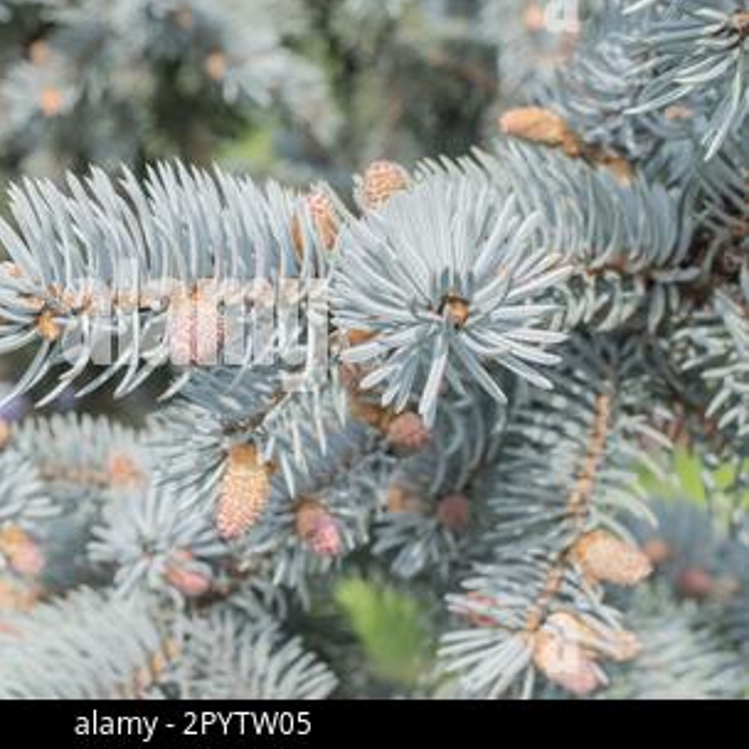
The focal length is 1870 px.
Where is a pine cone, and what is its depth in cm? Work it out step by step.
Position in the image: (242, 491)
Opposite edges: (232, 538), (250, 444)
Size in pixels = √((250 - 232)² + (538 - 444)²) = 96 px
Actual size ≈ 2.2 cm
Depth = focal length × actual size / size in pixels = 1870 × 2.2 / 96 = 42.9 cm
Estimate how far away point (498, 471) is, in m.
0.525
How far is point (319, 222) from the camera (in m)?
0.431
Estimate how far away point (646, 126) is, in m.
0.493
